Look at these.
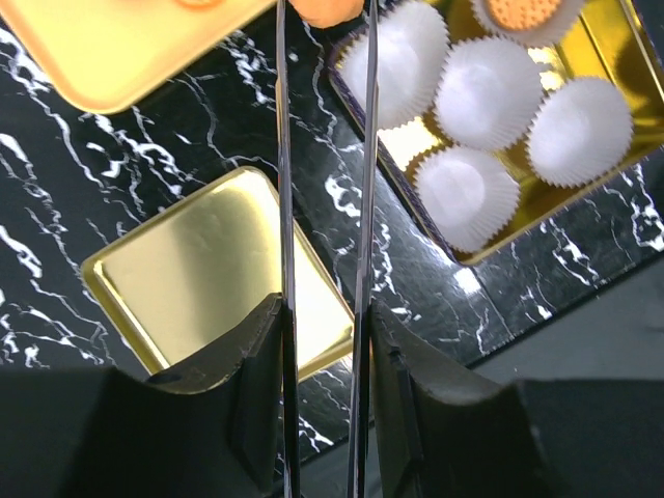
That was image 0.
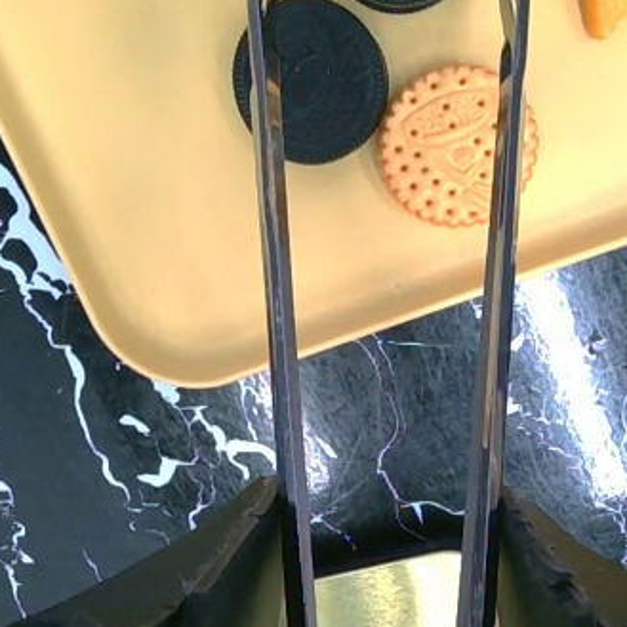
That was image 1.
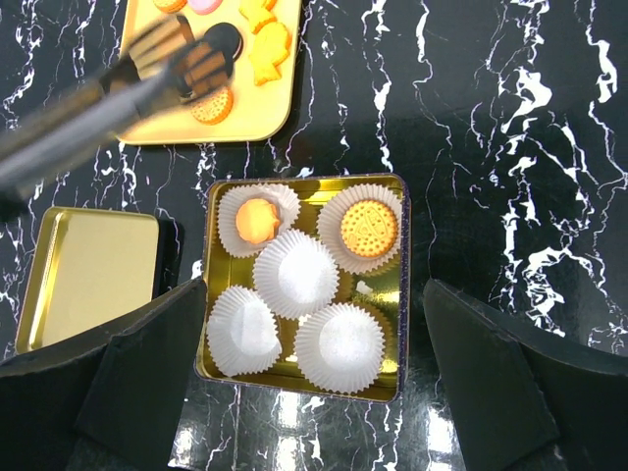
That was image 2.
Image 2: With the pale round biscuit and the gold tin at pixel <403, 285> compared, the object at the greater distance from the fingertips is the pale round biscuit.
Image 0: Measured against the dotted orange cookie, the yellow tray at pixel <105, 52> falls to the left in the image.
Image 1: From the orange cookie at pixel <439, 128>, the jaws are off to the left as seen in the photo.
